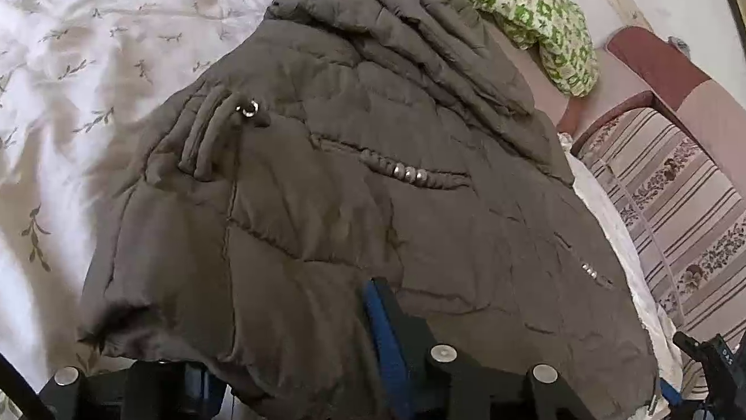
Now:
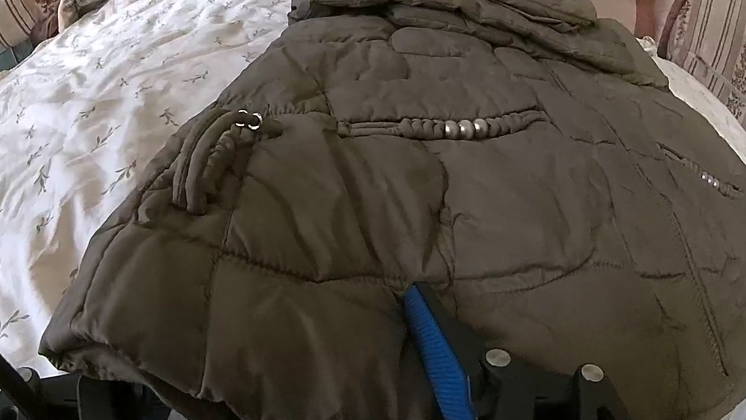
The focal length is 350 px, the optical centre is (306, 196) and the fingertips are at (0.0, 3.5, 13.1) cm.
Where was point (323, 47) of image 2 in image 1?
[303, 58]
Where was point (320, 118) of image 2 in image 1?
[299, 125]
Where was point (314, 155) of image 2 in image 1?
[297, 156]
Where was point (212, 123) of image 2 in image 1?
[223, 100]
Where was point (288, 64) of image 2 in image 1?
[273, 65]
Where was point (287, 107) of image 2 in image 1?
[270, 105]
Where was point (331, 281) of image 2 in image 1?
[313, 262]
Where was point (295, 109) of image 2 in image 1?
[277, 110]
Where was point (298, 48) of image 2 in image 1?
[284, 52]
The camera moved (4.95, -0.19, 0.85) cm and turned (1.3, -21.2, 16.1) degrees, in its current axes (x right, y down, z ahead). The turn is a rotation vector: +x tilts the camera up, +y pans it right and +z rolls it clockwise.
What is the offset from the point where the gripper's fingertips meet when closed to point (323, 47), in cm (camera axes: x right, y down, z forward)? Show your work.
Same point in image 1: (303, 58)
Lens distortion: small
Corrected for the turn = (303, 58) rotated by (-1.3, 21.2, -16.1) degrees = (396, 49)
Shift in x = 396 - 323 = 73 px
Pixels from centre = 396 - 306 = 90 px
Depth = (focal length · move right - pixels from centre · move ahead) / shift = (350 · 4.95 - 90 · 0.85) / 73 = (1732.5 - 76.5) / 73 = 1656 / 73 = 22.7 cm
Right of the camera ≈ 1.2 cm
Down from the camera ≈ -10.2 cm
Offset = (right, down, depth) - fingertips = (1.2, -10.2, 22.7) - (0.0, 3.5, 13.1) = (1.2, -13.7, 9.6) cm
Would the fingertips close on that exact spot? no
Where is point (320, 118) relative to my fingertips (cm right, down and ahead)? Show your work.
Same point in image 1: (299, 125)
Lens distortion: small
Corrected for the turn = (299, 125) rotated by (-1.3, 21.2, -16.1) degrees = (412, 116)
Shift in x = 412 - 320 = 92 px
Pixels from centre = 412 - 306 = 106 px
Depth = (focal length · move right - pixels from centre · move ahead) / shift = (350 · 4.95 - 106 · 0.85) / 92 = (1732.5 - 90.1) / 92 = 1642.4 / 92 = 17.9 cm
Right of the camera = (x - centre x) · depth / focal length = (320 - 306) · 17.9 / 350 = 0.7 cm
Down from the camera = (y - centre y) · depth / focal length = (118 - 196) · 17.9 / 350 = -4.0 cm
Offset = (right, down, depth) - fingertips = (0.7, -4.0, 17.9) - (0.0, 3.5, 13.1) = (0.7, -7.5, 4.8) cm
Would the fingertips close on that exact spot? no
